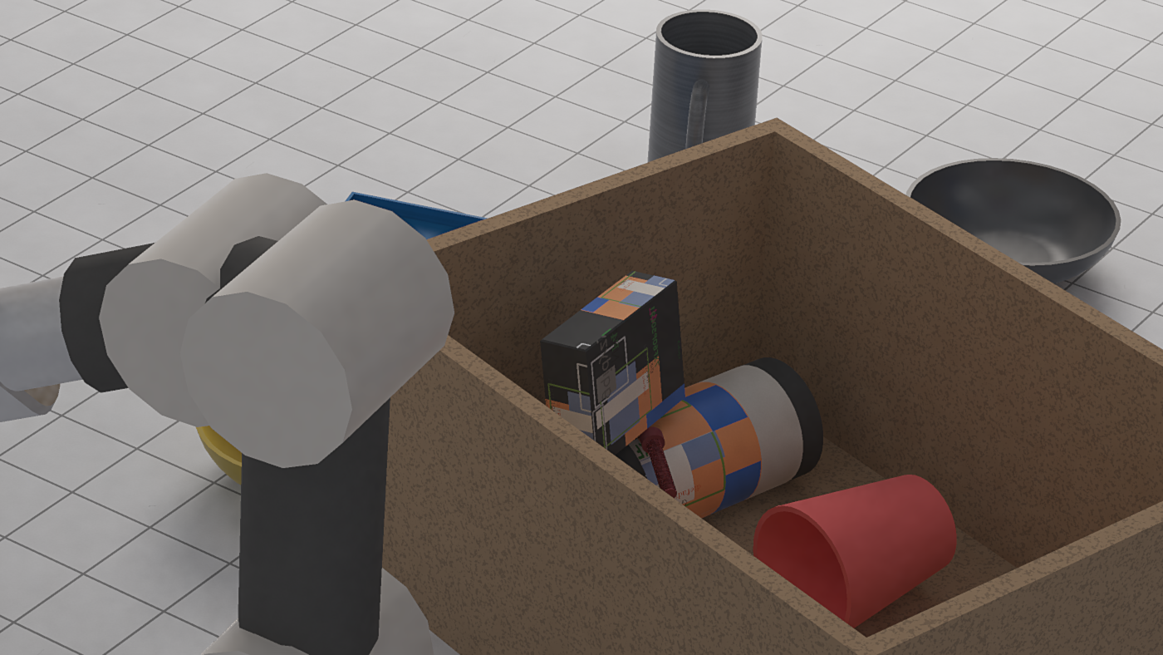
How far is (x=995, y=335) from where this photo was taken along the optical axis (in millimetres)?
1927

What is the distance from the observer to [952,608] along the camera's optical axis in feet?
5.406

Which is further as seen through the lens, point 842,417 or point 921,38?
point 921,38

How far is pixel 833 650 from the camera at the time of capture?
1.628 meters

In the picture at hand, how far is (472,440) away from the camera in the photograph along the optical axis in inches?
71.41

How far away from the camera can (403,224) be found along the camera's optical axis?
1.570 meters

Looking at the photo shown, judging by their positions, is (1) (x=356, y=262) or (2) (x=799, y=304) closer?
(1) (x=356, y=262)

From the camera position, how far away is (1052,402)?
6.259 feet

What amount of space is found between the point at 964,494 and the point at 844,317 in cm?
11.9

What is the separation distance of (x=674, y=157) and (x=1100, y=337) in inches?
10.47

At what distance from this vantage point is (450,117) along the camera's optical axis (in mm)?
2378

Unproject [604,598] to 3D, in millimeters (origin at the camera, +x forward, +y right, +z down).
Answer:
(1762, 11, 129)

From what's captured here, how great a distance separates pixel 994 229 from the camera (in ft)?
7.480

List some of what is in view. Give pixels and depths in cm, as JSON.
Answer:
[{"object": "bolt", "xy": [658, 459], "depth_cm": 191.3}, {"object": "box", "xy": [617, 361], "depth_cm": 188.8}]

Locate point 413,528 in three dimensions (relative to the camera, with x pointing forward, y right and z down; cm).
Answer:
(188.4, -8.6, 10.2)

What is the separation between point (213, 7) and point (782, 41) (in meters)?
0.386

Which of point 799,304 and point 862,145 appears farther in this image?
point 862,145

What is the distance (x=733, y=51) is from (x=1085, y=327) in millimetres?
488
